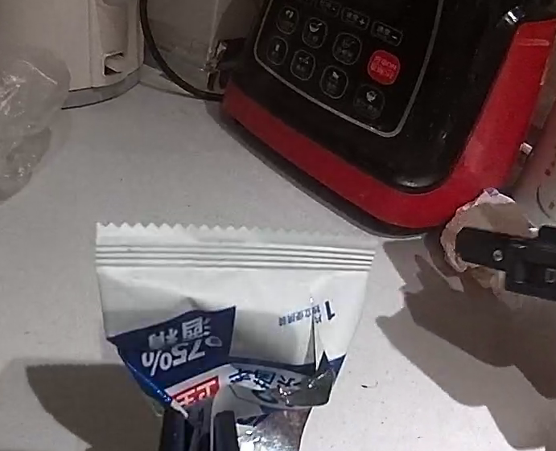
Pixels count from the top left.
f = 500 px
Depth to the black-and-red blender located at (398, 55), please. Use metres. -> 0.270 metres
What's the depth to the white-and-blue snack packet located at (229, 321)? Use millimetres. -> 109 millimetres
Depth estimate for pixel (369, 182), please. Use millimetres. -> 302 millimetres
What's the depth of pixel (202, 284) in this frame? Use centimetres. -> 10.8 centimetres
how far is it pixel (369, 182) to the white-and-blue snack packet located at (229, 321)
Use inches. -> 8.3 inches
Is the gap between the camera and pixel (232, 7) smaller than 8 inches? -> no
